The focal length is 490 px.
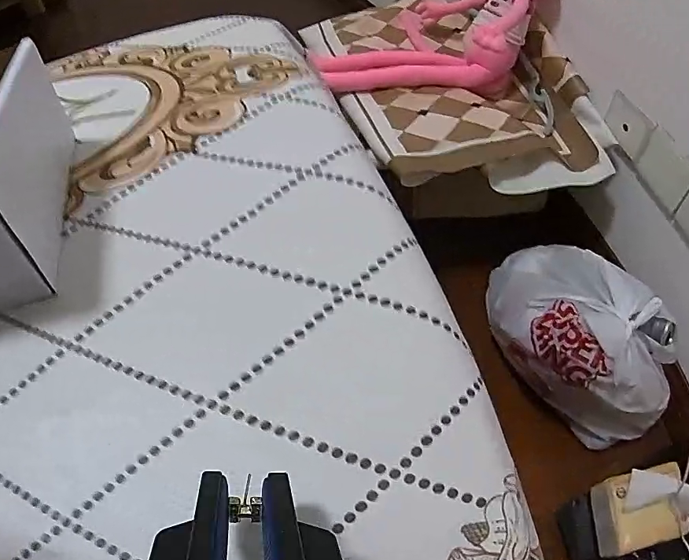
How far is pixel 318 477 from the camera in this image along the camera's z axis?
0.137 metres

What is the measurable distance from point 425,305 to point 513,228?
69.1cm

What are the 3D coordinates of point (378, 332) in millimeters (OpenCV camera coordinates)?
(12, 18, 168)

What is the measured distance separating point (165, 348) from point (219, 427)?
0.037m

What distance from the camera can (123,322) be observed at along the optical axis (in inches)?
6.57

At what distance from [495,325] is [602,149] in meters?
0.304

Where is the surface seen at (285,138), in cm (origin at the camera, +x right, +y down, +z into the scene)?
(-2.7, -7.1, 23.4)

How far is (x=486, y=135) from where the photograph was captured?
0.610m

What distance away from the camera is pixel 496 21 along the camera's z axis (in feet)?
1.887

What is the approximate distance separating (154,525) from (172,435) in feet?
0.098

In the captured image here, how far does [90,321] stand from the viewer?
167 mm

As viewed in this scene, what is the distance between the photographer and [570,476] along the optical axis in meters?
0.562

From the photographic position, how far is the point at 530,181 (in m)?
0.605

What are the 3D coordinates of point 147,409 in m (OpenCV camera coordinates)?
(-0.065, 0.042, 0.147)

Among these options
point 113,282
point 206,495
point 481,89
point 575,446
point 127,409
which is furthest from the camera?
point 481,89

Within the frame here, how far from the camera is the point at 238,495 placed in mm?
132

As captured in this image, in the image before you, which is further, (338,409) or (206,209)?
(206,209)

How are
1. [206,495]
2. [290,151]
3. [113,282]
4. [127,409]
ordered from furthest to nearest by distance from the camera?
[290,151] > [113,282] > [127,409] > [206,495]

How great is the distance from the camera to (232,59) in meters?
0.289

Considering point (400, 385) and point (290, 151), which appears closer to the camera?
point (400, 385)

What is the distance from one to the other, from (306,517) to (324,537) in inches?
1.98

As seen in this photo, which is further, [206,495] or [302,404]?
[302,404]

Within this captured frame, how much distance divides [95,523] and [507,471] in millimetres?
133
